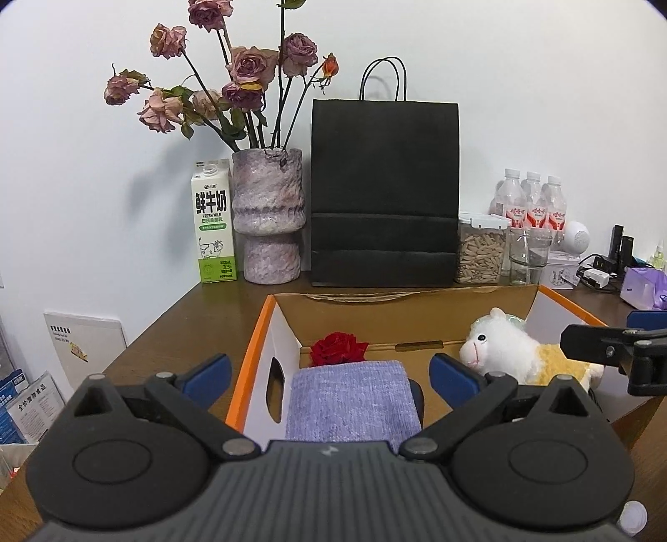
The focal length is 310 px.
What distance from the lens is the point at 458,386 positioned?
0.11 m

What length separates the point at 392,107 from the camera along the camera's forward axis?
18.20 inches

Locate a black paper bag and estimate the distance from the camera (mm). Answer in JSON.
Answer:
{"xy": [384, 192], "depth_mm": 505}

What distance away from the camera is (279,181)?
1.632ft

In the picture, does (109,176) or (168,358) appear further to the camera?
(109,176)

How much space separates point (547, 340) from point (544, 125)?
54.3cm

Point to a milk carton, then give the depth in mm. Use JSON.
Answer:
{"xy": [212, 220], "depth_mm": 544}

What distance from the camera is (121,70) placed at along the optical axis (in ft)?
1.71

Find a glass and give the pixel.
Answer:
[527,257]

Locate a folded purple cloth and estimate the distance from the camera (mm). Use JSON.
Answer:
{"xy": [354, 400], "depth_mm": 216}

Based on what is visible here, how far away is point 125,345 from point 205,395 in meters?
0.88

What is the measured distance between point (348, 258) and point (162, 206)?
1.496ft

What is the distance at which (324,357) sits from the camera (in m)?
0.29

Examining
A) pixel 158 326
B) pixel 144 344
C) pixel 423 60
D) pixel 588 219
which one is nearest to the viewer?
pixel 144 344

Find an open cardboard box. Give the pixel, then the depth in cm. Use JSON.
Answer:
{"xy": [254, 355], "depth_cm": 21.2}

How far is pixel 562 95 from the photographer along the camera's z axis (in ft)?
1.63

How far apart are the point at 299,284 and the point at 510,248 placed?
1.340 ft

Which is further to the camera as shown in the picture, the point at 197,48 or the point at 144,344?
the point at 197,48

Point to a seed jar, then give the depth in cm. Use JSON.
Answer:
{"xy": [479, 249], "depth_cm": 52.6}

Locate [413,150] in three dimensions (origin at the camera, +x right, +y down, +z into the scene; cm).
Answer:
(13.9, -21.5, 47.8)

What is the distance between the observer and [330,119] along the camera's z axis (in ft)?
1.56

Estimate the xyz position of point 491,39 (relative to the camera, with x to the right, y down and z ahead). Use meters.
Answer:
(0.364, -0.542, 0.475)

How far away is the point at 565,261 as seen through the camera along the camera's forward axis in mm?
498
